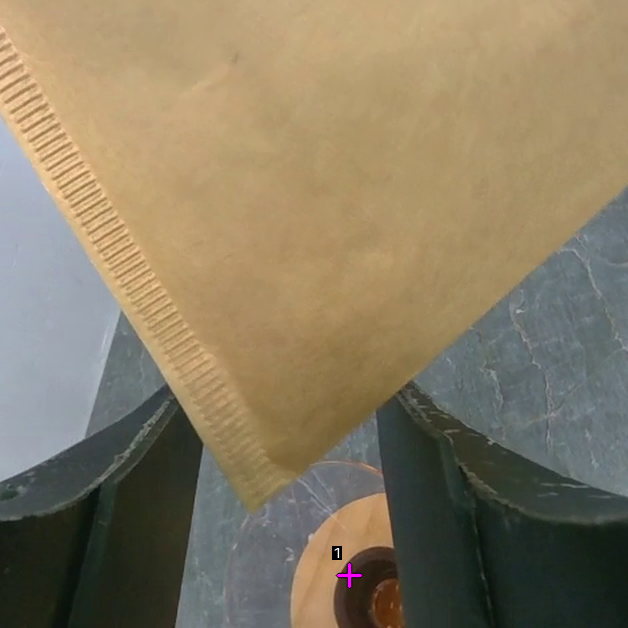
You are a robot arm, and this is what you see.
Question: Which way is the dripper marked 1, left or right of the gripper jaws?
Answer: right

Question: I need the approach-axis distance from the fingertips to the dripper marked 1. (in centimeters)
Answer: 1.5

